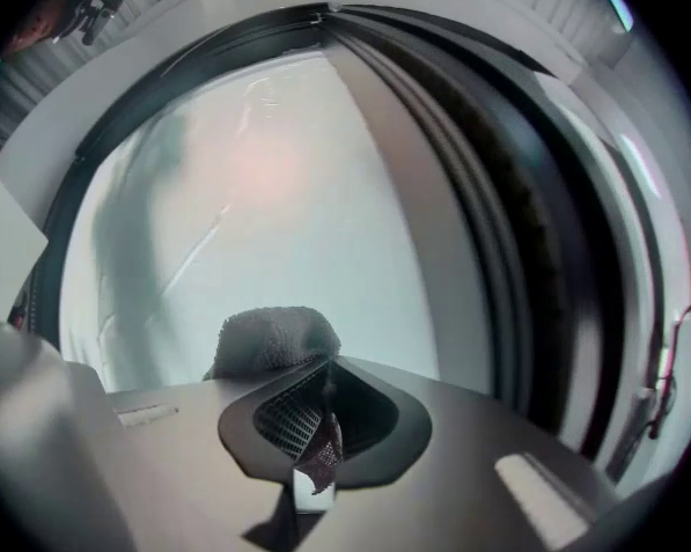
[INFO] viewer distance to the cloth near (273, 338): 9.3 centimetres
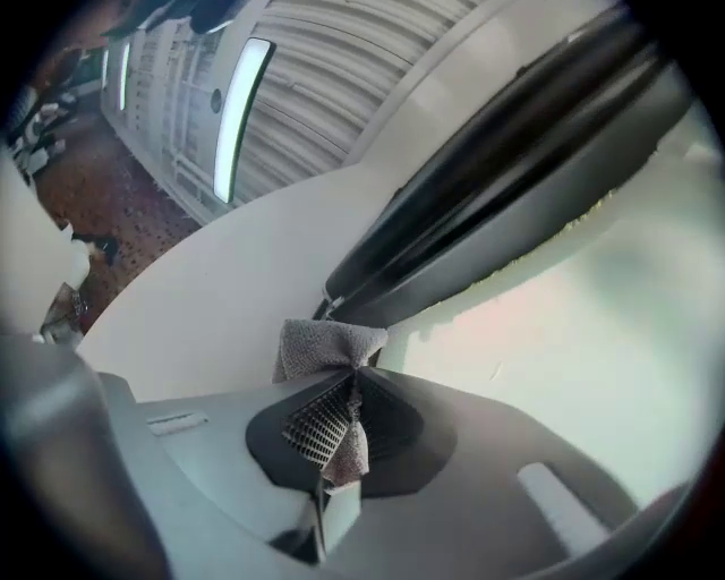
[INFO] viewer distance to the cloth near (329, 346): 10.6 centimetres
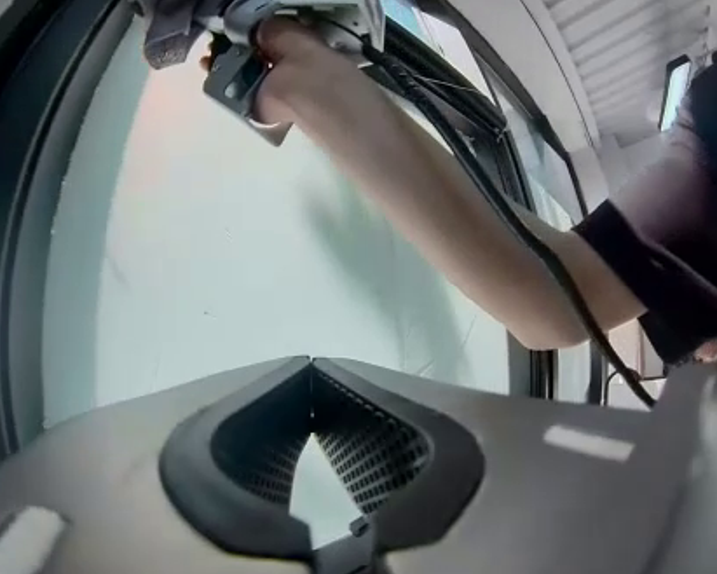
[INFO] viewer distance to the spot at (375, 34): 14.2 centimetres
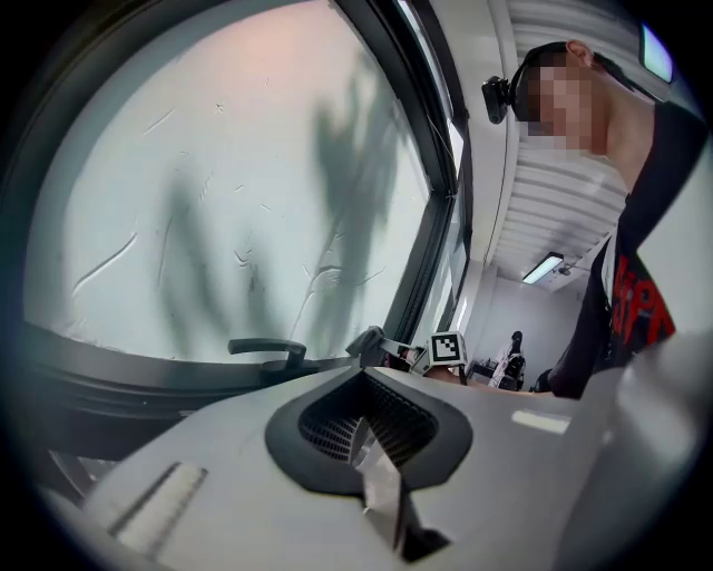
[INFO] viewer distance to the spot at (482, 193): 139.2 centimetres
